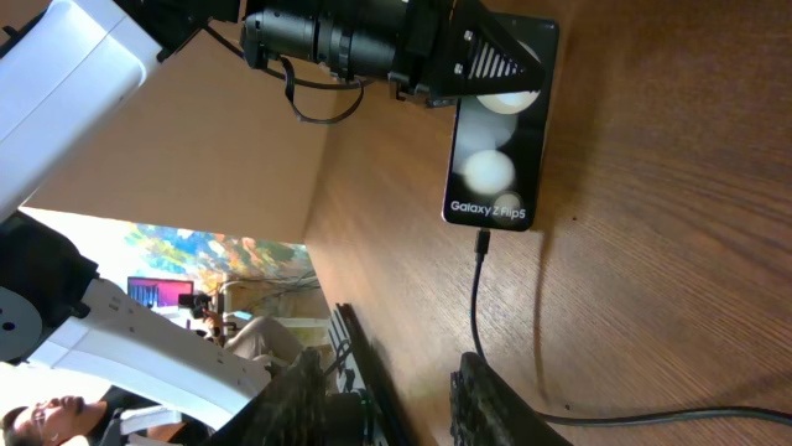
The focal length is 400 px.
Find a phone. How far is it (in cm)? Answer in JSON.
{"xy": [501, 119], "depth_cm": 29.9}
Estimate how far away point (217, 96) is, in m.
0.790
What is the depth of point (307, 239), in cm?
94.4
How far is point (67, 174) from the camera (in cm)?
74.0
